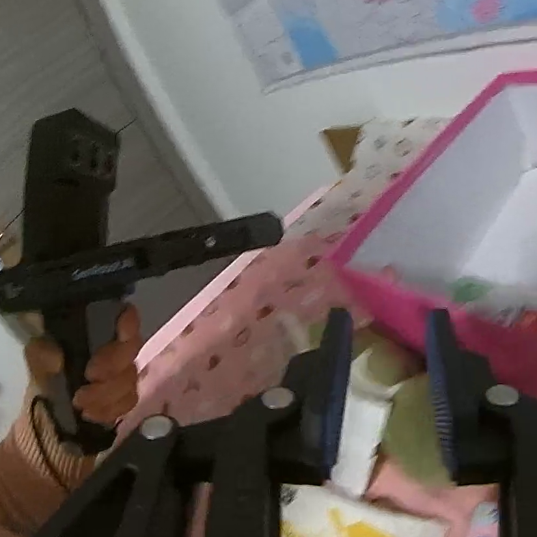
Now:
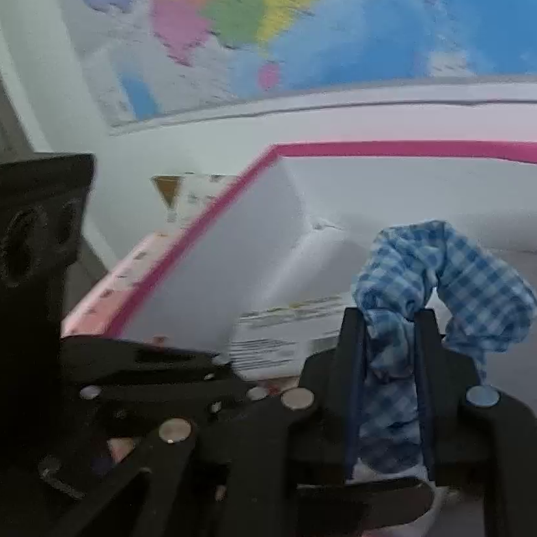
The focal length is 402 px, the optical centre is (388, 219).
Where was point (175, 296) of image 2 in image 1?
[412, 218]
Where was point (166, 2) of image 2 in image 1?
out of view
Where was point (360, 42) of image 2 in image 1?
out of view
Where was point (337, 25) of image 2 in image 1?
out of view
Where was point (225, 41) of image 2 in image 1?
out of view
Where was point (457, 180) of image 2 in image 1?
out of view
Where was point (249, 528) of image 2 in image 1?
on the gripper
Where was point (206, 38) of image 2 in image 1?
out of view
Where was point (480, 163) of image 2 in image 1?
out of view
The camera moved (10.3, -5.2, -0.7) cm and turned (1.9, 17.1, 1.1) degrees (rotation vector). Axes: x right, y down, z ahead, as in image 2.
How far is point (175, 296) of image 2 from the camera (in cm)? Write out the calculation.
In image 1: (412, 218)
Lens distortion: too large to triangulate
Estimated depth ≈ 28.3 cm
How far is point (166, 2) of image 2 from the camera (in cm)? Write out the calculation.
In image 1: out of view, so can't triangulate
Estimated depth ≈ 35.9 cm
